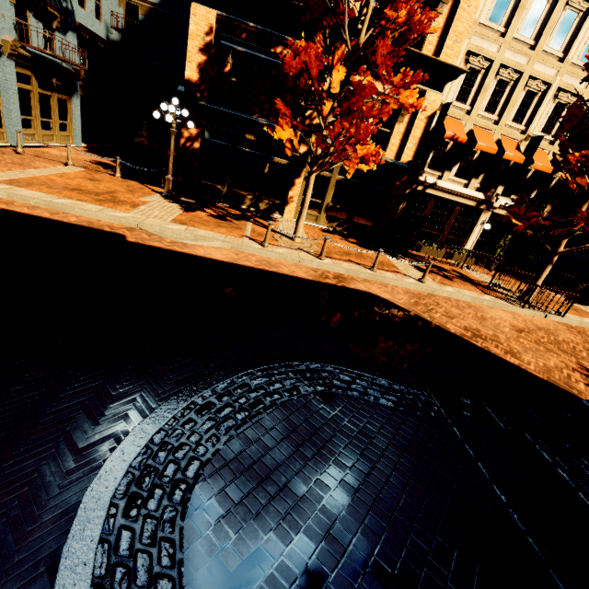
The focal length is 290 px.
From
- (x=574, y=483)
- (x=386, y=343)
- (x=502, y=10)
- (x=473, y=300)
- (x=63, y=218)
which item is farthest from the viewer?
(x=502, y=10)

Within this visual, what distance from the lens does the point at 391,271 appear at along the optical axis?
1135 cm

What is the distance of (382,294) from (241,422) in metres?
6.73

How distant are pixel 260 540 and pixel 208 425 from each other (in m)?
1.30

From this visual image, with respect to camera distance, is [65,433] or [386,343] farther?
[386,343]

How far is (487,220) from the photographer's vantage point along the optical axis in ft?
54.3

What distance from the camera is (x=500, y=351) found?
25.2ft

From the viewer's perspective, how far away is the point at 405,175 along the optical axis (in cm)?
1457

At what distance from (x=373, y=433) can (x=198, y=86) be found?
14332 mm

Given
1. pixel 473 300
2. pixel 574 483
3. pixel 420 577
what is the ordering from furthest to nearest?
pixel 473 300 → pixel 574 483 → pixel 420 577

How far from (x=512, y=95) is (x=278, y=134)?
13.2 m

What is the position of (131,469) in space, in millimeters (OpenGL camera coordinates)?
(-1571, -1686, -2832)

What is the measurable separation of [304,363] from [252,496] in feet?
7.54

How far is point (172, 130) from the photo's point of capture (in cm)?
1141

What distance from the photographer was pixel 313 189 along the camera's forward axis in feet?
48.5

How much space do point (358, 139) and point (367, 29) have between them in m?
3.70

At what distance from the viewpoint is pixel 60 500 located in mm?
2518

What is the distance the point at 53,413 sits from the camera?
3162mm

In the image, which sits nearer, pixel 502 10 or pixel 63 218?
pixel 63 218

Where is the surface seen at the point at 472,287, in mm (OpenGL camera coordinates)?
(7549, 293, -12484)

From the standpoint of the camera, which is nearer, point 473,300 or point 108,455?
point 108,455

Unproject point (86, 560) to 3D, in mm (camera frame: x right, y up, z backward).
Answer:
(-1537, -1967, -2182)

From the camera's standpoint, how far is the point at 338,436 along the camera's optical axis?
151 inches
